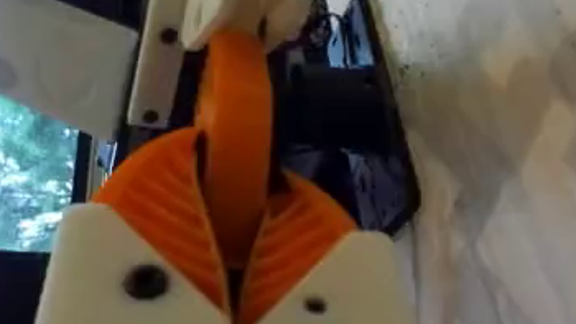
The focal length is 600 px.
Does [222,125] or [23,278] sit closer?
[222,125]

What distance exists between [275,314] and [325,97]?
0.295 meters

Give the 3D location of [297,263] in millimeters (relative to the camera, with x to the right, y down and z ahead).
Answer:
(2, 29, 174)

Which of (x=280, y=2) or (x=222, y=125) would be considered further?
(x=280, y=2)

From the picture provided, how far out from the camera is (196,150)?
18.9 cm

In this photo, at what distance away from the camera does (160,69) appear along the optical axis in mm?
264

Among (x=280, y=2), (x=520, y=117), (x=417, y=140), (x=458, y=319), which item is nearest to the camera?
(x=280, y=2)

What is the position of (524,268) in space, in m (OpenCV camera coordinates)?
(0.113, 0.051, 0.310)

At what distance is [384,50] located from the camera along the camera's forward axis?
47.0 centimetres

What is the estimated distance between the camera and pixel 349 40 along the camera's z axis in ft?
1.672

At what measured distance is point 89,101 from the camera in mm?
290

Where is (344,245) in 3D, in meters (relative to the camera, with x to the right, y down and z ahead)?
(0.016, 0.024, 0.176)

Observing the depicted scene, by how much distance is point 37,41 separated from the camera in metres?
0.286

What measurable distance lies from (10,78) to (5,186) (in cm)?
253.9

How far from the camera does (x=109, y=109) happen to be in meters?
0.290

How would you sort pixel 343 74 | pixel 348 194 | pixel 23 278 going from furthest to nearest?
1. pixel 23 278
2. pixel 348 194
3. pixel 343 74

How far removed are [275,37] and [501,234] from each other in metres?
0.182

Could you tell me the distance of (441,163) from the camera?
1.265ft

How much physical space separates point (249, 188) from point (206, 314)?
4.9cm

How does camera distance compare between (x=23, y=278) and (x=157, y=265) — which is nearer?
(x=157, y=265)

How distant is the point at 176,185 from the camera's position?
179 mm

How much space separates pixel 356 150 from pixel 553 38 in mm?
190

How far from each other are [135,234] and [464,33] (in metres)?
0.271
